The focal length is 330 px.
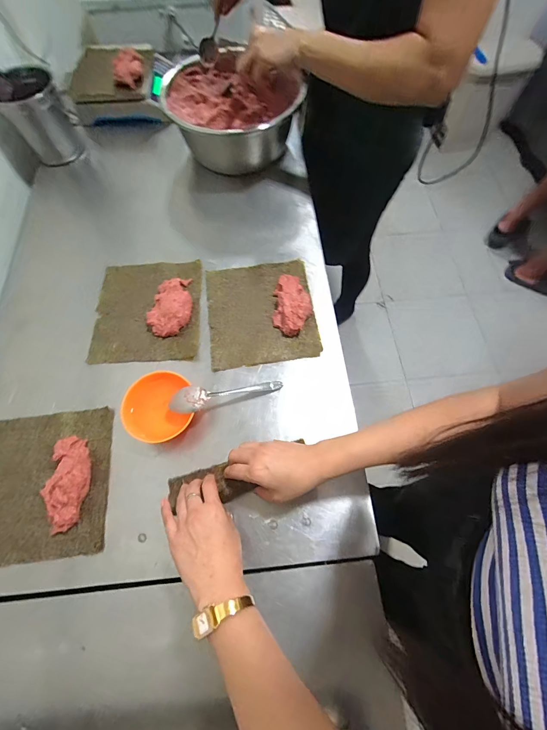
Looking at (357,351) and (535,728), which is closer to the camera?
(535,728)

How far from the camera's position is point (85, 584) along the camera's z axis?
421mm

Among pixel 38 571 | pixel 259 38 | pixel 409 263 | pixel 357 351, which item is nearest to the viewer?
pixel 38 571

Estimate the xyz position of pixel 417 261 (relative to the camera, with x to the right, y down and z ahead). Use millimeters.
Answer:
(702, -504, 1595)

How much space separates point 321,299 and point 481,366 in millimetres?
1174

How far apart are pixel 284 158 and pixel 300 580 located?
826 millimetres

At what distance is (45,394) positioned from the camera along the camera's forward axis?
530mm

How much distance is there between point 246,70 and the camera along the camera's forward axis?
56.5cm

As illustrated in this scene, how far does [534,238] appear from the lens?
5.357ft

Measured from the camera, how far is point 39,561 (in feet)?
1.412

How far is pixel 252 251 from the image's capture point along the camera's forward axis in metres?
0.692

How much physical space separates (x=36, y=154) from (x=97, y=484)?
0.739 metres

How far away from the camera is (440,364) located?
1.447 m

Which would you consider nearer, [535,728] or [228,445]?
[535,728]

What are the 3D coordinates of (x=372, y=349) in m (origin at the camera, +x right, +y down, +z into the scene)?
(0.442, -0.068, 1.451)

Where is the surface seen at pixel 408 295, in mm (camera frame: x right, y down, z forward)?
(648, -333, 1572)

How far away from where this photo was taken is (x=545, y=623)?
165 millimetres

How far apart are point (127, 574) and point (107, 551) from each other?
0.131ft

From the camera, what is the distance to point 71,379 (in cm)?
54.0

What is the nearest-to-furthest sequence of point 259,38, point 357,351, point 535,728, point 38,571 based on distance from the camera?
point 535,728
point 38,571
point 259,38
point 357,351

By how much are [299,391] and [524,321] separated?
1499 mm

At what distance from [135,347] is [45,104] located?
57.7cm

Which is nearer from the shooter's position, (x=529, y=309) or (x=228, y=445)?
(x=228, y=445)
